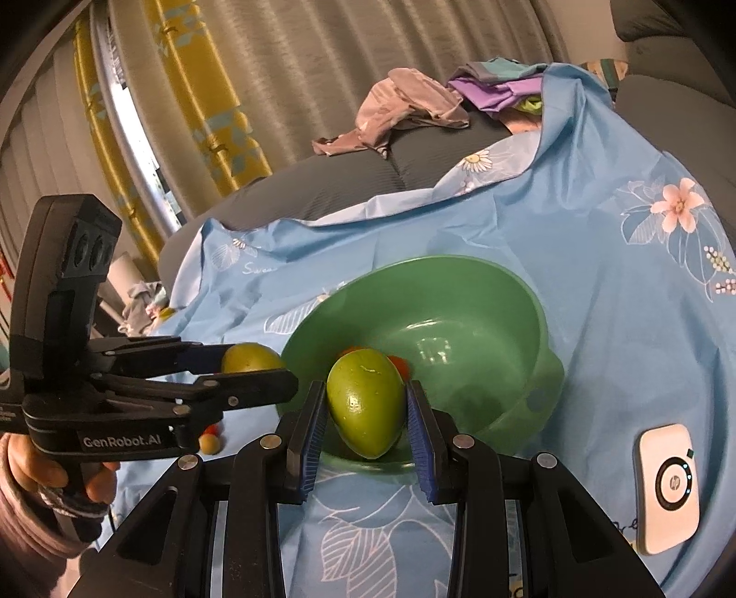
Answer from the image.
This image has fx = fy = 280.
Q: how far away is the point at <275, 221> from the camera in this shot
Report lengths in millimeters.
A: It's about 594 mm away.
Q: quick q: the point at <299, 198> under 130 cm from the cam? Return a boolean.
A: True
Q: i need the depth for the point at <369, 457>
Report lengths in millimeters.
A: The depth is 103 mm.
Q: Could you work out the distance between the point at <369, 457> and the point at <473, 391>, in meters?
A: Approximately 0.145 m.
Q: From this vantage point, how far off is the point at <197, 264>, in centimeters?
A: Close to 64.9 cm.
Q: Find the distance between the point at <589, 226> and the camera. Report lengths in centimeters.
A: The depth is 33.8 cm.
